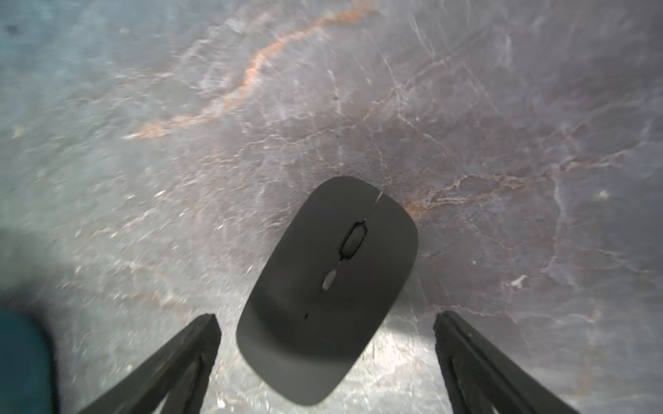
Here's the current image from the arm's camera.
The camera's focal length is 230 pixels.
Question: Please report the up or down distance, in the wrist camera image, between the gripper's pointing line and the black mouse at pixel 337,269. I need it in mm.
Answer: 19 millimetres up

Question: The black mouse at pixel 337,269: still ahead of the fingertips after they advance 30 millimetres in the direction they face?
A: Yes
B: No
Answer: B

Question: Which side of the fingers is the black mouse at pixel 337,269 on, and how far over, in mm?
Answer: 4 millimetres to the right

